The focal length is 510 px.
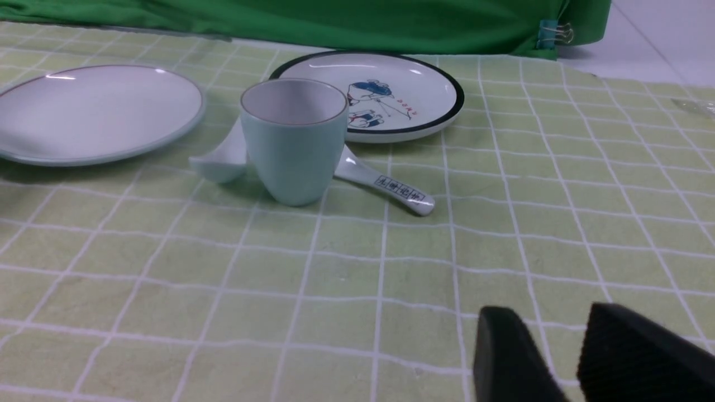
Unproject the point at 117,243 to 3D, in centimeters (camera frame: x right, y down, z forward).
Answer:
(-15.9, 2.5, 33.7)

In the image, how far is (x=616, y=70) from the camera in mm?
627

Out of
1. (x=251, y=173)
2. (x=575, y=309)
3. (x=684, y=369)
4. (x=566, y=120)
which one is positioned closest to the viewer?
(x=684, y=369)

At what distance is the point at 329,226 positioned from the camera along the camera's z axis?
363 mm

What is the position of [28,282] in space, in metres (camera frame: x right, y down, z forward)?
(-0.197, 0.046, 0.305)

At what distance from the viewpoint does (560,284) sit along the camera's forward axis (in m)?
0.327

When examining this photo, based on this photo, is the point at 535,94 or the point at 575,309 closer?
the point at 575,309

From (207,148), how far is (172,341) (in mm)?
206

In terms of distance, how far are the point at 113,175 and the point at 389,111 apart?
248 mm

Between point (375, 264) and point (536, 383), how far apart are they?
0.817ft

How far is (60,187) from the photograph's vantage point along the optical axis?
38.4 cm

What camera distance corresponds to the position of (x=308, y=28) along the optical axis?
62.6 centimetres

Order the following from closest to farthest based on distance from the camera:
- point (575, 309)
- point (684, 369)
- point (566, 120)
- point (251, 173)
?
point (684, 369), point (575, 309), point (251, 173), point (566, 120)

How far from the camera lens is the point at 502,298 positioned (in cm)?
31.4

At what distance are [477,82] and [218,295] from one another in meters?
0.404

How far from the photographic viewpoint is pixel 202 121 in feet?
1.567

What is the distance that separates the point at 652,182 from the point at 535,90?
18.9 centimetres

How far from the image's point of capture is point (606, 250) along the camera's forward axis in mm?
357

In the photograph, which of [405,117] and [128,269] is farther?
[405,117]

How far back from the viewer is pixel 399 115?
0.482 metres

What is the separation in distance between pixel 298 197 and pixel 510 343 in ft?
0.931

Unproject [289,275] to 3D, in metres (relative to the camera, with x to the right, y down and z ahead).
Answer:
(-0.043, 0.045, 0.321)

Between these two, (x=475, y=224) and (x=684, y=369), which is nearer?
(x=684, y=369)
